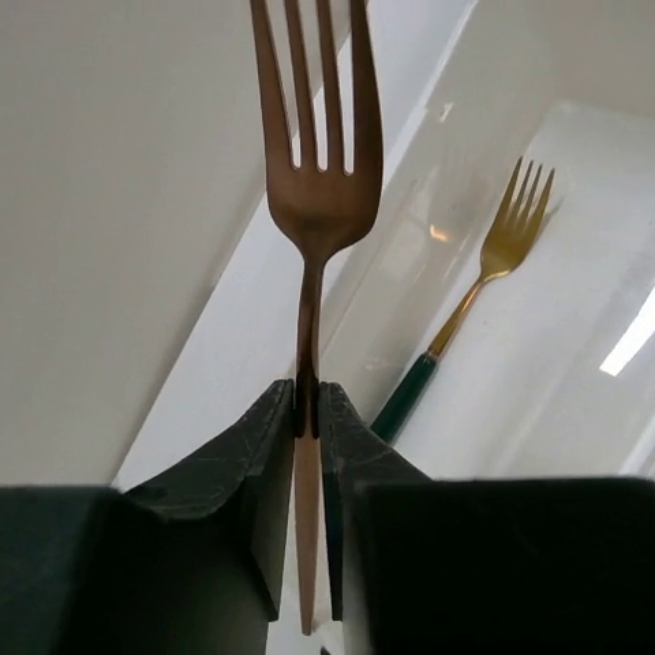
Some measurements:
If a tracker's offset is estimated x minus true x (rightward positive), and it put the estimate on the dark green-handled utensil at (509, 239) when the truth was the green handle at (407, 395), is the offset positive or negative?
positive

Shifting the green handle at (407, 395) which way, left or right in the camera view, would widen the horizontal gap between it and the dark green-handled utensil at (509, 239)?
left

